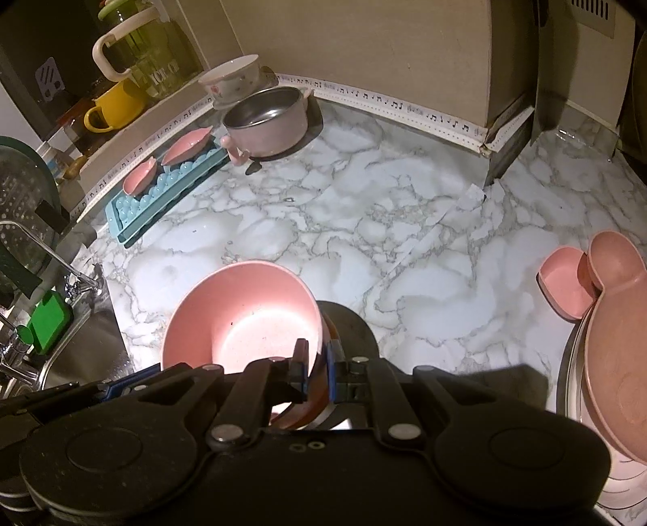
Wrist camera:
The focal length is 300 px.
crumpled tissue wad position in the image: Can't see any crumpled tissue wad
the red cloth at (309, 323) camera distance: Not in the image
